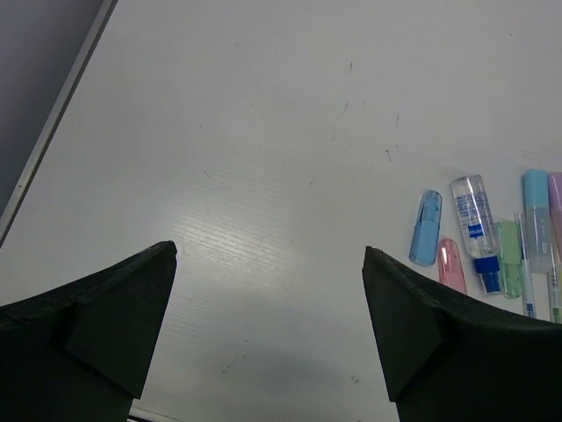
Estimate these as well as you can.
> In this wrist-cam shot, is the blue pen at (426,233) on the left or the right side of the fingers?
Right!
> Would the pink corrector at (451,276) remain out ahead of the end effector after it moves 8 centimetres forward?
Yes
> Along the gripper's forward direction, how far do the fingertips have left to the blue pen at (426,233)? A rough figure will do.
Estimated 14 centimetres.
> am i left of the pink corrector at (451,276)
Yes
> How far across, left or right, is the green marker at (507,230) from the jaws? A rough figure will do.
26 centimetres to the right, more or less.
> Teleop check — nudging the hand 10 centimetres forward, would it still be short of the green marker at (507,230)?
Yes
